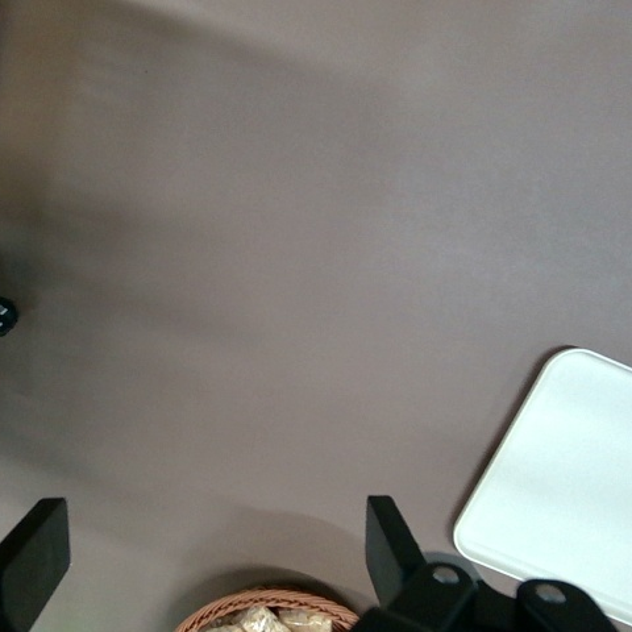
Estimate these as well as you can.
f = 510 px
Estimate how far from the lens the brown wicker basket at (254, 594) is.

53.2 centimeters

